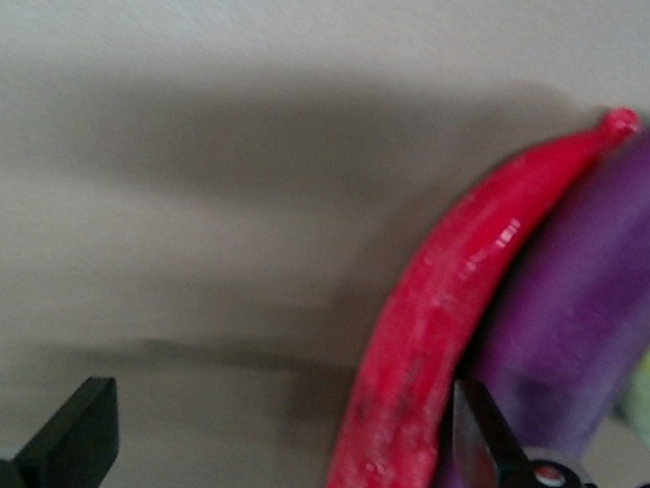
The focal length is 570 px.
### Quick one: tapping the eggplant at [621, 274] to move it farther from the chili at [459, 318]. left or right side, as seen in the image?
left

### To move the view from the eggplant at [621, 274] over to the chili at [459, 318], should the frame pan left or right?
left

